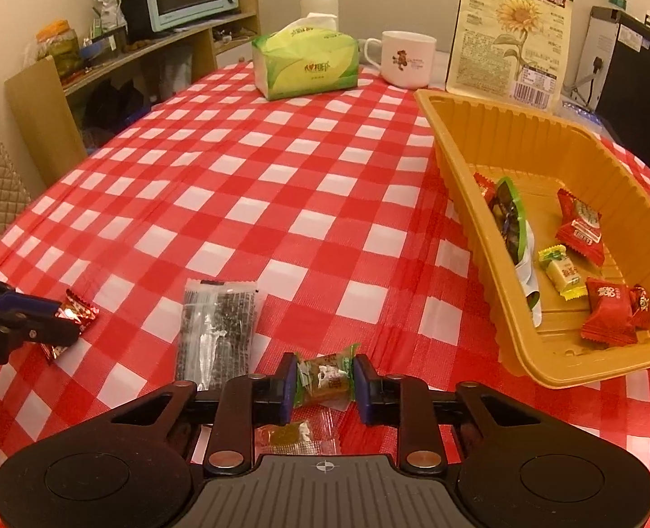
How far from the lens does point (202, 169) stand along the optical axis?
0.311 m

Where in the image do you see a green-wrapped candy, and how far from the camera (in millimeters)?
(325, 375), 131 millimeters

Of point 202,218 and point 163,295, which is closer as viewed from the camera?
point 163,295

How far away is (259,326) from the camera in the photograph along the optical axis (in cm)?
19.5

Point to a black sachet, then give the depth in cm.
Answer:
(217, 330), 17.0 cm

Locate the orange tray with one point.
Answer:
(519, 366)

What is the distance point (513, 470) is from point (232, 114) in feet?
1.483

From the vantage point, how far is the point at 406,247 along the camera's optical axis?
0.232 meters

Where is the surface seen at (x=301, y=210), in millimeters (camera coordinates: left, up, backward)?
(19, 43, -265)

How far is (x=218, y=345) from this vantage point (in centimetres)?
16.4

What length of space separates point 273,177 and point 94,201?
0.200 m

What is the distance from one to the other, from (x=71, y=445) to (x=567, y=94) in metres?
0.858

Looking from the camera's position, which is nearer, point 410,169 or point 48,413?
point 48,413

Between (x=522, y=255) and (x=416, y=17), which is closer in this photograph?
(x=522, y=255)

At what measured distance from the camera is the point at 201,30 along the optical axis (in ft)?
2.984

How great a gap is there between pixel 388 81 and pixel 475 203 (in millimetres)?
391

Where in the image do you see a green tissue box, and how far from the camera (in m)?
(307, 66), 0.398 m

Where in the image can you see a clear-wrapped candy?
[287,436]

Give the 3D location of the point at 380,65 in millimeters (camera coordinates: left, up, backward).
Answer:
(-87, 314, -462)

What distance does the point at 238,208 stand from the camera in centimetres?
26.9

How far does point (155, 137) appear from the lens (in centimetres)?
37.9

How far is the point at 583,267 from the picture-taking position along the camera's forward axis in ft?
0.725

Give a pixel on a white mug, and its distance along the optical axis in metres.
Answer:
[409, 59], 0.420 metres
